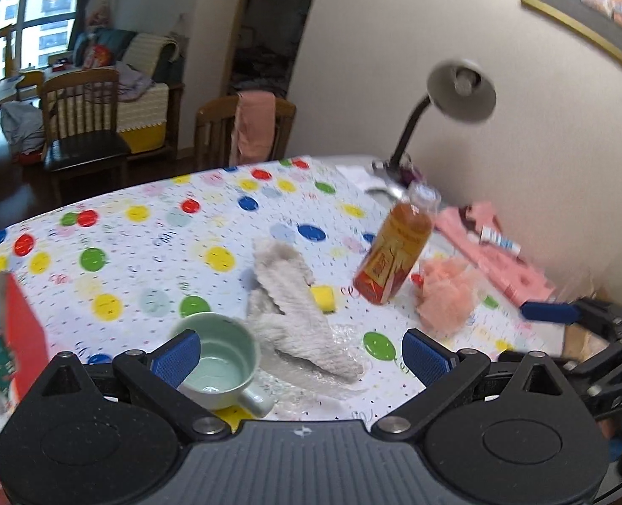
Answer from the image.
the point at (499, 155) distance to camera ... 72.4 cm.
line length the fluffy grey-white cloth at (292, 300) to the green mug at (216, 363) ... 12.3 cm.
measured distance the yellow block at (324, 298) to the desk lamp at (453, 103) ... 45.6 cm.
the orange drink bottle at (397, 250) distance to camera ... 40.2 cm.
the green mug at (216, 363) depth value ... 30.4 cm.
